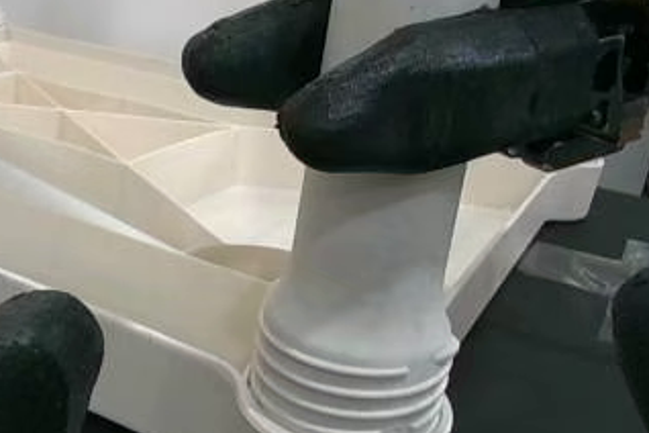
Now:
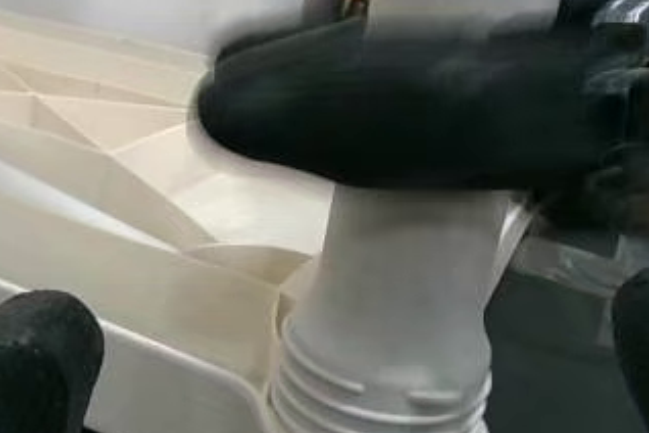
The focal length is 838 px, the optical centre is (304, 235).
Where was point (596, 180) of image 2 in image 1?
moved
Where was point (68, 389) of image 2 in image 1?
on the gripper
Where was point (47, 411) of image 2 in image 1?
on the gripper
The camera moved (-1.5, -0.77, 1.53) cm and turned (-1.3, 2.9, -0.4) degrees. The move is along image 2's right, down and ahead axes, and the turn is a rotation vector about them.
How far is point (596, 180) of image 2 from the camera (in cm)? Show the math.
In image 1: it moved, so can't triangulate
Depth ≈ 14.2 cm
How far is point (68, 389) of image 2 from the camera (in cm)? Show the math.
In image 1: it moves with the camera, so can't triangulate
Depth ≈ 8.7 cm
